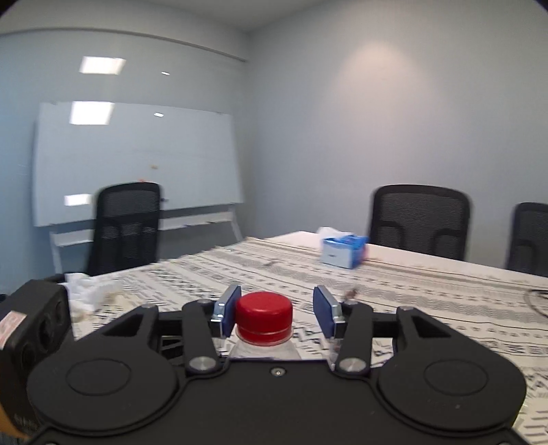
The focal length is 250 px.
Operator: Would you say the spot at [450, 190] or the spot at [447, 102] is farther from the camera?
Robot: Looks like the spot at [447, 102].
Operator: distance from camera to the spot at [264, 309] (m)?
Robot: The spot at [264, 309] sits about 0.110 meters away.
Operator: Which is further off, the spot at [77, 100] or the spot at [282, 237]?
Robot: The spot at [77, 100], it's more distant.
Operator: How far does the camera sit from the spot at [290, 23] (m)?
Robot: I'd say 2.039 meters.
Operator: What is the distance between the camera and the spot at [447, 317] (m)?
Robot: Its depth is about 0.401 meters.
